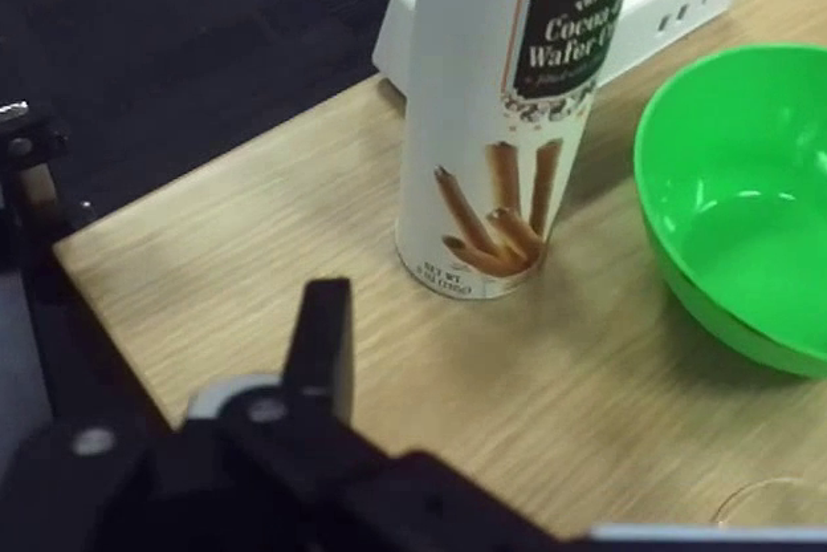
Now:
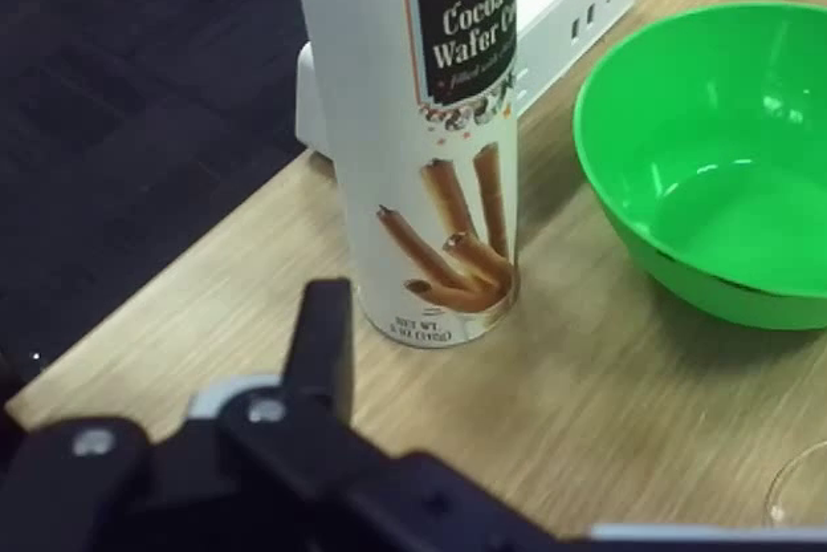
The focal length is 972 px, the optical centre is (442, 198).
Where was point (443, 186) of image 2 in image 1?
[502, 165]
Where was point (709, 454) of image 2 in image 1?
[675, 463]
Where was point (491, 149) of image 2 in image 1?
[556, 143]
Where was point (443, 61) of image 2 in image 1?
[535, 61]
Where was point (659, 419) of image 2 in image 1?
[639, 419]
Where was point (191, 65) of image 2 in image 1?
out of view
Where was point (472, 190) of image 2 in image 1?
[528, 175]
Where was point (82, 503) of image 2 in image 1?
on the gripper
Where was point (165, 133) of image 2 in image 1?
out of view
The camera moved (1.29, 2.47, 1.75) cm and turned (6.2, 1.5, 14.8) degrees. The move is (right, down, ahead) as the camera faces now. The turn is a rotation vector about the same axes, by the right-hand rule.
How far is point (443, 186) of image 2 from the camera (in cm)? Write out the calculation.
Match in image 1: (502, 165)
Lens distortion: small
With the camera's turn undone = (502, 165) rotated by (-6.2, -1.5, -14.8) degrees = (480, 258)
Parallax in y = 258 − 186 = 72 px
Pixels from centre = 258 − 198 = 60 px
Depth = (focal length × move down − pixels from centre × move ahead) / parallax = (972 × 2.47 − 60 × 1.75) / 72 = (2400.84 − 105) / 72 = 2295.84 / 72 = 31.9 cm
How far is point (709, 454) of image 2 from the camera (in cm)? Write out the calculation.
Match in image 1: (675, 463)
Lens distortion: small
With the camera's turn undone = (675, 463) rotated by (-6.2, -1.5, -14.8) degrees = (731, 508)
Parallax in y = 508 − 454 = 54 px
Pixels from centre = 508 − 198 = 310 px
Depth = (focal length × move down − pixels from centre × move ahead) / parallax = (972 × 2.47 − 310 × 1.75) / 54 = (2400.84 − 542.5) / 54 = 1858.34 / 54 = 34.4 cm
